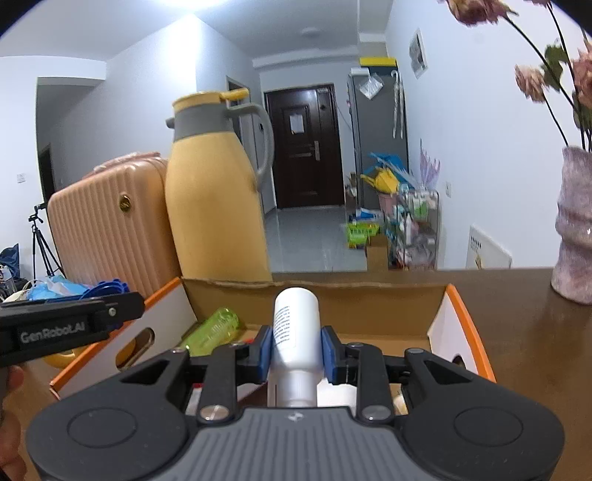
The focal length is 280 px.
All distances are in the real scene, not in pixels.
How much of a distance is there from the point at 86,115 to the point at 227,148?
147.33 inches

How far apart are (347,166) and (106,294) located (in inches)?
169.53

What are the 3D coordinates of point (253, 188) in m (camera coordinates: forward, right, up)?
(0.366, -0.060, 0.108)

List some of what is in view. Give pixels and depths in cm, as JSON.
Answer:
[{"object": "green bottle", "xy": [215, 329], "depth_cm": 29.7}, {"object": "white bottle", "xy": [296, 333], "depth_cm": 12.8}]

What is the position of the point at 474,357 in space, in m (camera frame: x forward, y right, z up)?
(0.162, 0.128, -0.065)

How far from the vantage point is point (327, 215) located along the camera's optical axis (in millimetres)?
4155

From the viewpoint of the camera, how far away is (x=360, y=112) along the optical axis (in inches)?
94.87

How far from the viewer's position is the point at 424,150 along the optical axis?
1881 mm

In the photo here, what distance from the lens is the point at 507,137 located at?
715mm

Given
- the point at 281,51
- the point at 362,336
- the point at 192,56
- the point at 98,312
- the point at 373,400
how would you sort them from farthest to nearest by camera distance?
1. the point at 281,51
2. the point at 192,56
3. the point at 362,336
4. the point at 98,312
5. the point at 373,400

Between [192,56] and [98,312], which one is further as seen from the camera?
[192,56]

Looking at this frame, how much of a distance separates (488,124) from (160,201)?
1.22 m

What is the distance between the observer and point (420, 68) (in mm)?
1469

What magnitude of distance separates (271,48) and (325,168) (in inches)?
84.44

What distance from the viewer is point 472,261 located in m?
1.14

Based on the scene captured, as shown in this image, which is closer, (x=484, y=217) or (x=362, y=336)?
(x=362, y=336)

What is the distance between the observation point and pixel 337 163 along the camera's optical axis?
13.515ft

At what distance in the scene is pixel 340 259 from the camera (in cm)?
257.7
